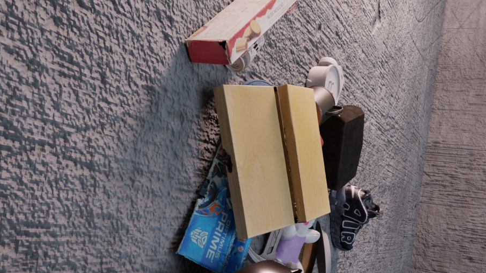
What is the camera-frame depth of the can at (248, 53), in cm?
86.1
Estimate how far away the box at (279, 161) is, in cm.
88.1
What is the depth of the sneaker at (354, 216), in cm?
145.9
